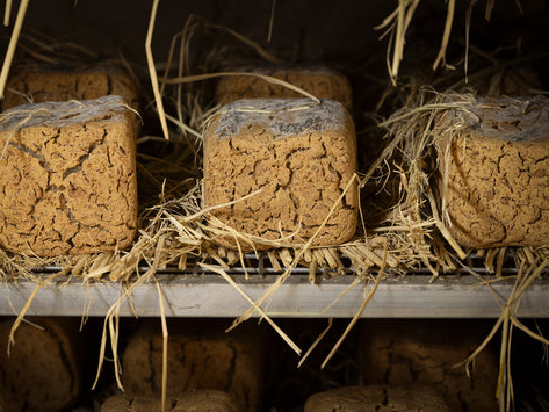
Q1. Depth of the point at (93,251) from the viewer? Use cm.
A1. 80.2

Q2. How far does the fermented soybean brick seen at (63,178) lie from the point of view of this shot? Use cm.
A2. 77.1

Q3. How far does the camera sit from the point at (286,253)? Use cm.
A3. 81.1

